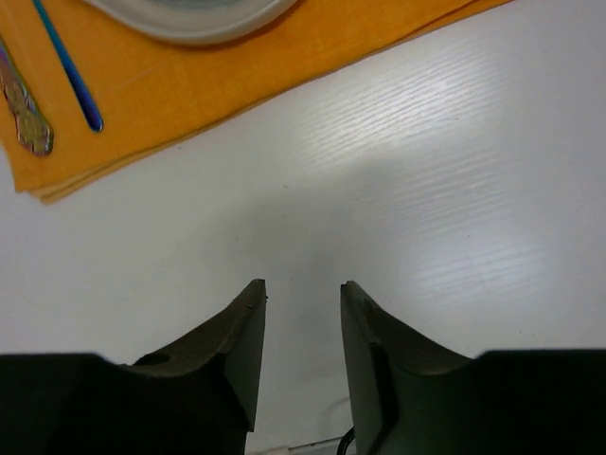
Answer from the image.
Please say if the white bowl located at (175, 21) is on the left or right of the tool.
left

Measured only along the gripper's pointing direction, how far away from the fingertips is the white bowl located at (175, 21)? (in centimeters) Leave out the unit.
16

